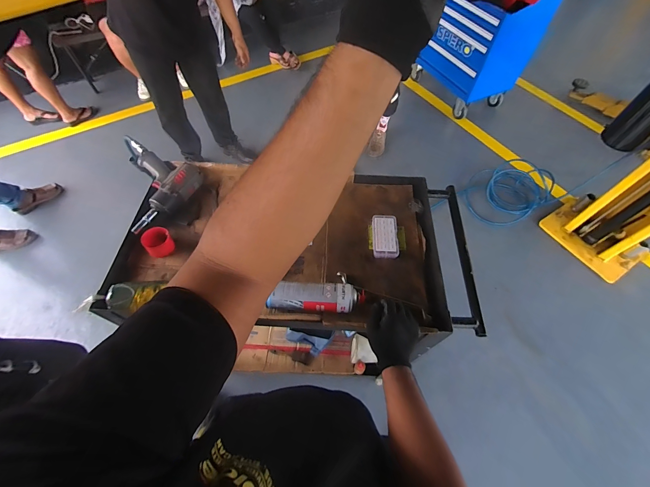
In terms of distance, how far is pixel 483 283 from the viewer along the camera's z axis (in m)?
1.721

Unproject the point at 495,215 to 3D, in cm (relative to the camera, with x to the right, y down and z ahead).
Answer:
(106.1, -17.2, 185.3)

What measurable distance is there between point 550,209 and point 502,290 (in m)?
0.634

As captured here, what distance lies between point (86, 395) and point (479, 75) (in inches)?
103.09

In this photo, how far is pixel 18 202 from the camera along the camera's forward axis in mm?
1932

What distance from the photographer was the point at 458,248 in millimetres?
806

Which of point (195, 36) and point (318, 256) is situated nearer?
point (318, 256)

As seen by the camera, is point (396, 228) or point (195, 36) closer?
point (396, 228)

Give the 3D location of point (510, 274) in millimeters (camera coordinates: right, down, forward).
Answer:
(1029, 172, 1643)

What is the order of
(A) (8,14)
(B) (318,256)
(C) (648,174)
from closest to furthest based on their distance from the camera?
(A) (8,14) → (B) (318,256) → (C) (648,174)

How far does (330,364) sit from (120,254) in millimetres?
994

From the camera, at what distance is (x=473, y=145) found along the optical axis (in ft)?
7.399

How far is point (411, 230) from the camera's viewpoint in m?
0.832

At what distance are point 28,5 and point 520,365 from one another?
1962 millimetres

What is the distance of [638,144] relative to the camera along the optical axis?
1.469 metres

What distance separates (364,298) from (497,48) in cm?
219.6

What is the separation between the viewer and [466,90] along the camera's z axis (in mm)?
2232

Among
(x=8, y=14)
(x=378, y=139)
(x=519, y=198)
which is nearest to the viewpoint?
(x=8, y=14)

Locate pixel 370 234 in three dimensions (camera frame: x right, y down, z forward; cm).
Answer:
(12.7, -2.5, 82.2)

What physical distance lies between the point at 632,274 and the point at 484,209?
83.6cm

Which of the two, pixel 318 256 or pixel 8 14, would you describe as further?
pixel 318 256

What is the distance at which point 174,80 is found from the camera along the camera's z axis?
166.2 centimetres

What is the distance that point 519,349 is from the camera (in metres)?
1.551
